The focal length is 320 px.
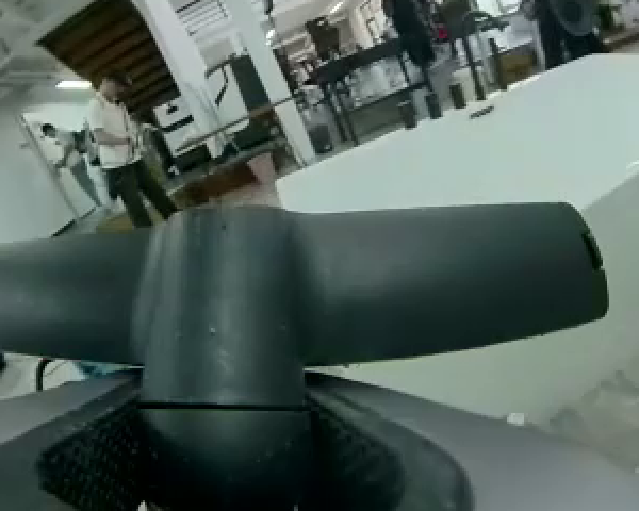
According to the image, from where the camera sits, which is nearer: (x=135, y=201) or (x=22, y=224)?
(x=135, y=201)

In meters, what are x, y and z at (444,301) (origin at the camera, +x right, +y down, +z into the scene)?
(0.040, 0.015, 0.105)

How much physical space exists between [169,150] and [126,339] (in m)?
4.280

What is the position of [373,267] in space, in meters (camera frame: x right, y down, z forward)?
(0.017, 0.004, 0.104)

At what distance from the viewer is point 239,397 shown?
0.083m

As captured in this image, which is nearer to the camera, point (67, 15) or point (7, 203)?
point (67, 15)

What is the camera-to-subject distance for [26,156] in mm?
3233

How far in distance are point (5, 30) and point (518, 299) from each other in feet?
14.383

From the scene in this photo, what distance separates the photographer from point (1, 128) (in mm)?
2768

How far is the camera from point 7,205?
109.26 inches

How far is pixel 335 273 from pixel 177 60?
381.9 cm

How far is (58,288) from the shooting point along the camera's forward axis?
8.6 centimetres

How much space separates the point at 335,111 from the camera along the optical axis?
330.5 cm

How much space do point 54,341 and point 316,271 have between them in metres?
0.094

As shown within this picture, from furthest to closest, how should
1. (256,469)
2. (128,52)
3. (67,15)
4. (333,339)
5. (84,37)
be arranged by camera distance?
(128,52) > (84,37) > (67,15) > (333,339) > (256,469)

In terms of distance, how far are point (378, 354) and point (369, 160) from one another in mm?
874

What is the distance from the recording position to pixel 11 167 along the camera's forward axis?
292.7 centimetres

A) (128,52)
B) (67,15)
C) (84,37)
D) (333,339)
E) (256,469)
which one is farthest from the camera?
(128,52)

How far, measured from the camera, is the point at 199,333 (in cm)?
8.5

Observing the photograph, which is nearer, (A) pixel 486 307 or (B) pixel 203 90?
(A) pixel 486 307

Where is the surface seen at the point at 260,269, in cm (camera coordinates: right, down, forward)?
(-1.7, 0.4, 9.4)

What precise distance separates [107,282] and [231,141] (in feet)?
12.032

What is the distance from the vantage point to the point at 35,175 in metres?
3.364
